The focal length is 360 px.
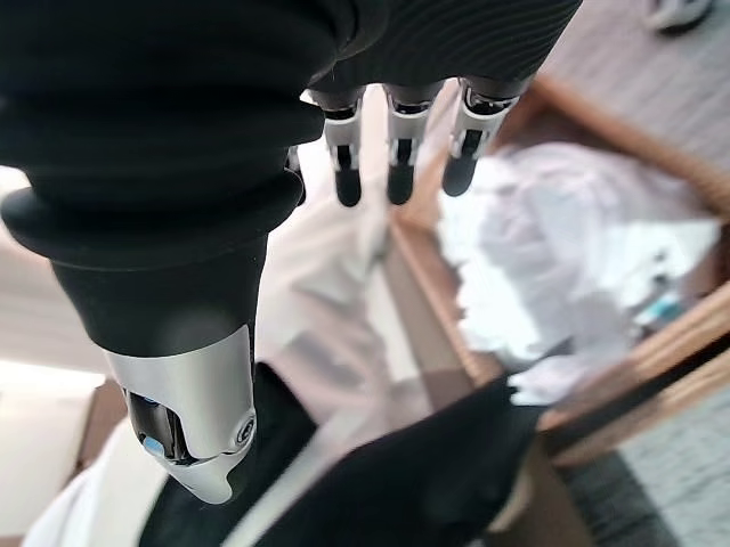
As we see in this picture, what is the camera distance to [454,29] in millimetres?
84

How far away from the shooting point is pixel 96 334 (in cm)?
6.5

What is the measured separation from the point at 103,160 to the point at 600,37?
96.5 centimetres

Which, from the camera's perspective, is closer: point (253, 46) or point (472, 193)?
point (253, 46)

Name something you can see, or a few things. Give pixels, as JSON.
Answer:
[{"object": "white clothes", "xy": [570, 262]}]

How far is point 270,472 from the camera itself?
13.76 inches

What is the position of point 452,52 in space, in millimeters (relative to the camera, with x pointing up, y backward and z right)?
(61, -92, 26)

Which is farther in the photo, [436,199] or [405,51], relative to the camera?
[436,199]

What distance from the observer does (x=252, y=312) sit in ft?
0.254

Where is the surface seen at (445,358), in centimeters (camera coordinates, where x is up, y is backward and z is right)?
(-8.5, -45.6, 12.2)

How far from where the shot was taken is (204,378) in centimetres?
7.2

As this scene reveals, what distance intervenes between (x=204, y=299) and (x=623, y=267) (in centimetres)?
48.5

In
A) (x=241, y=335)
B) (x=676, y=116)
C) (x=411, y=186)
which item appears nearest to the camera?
(x=241, y=335)

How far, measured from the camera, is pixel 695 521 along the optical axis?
412 mm

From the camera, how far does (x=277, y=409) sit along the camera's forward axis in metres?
0.376

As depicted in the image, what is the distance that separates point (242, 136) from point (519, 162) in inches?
20.12

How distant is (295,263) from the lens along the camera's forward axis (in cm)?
54.3

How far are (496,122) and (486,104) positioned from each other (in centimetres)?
1.5
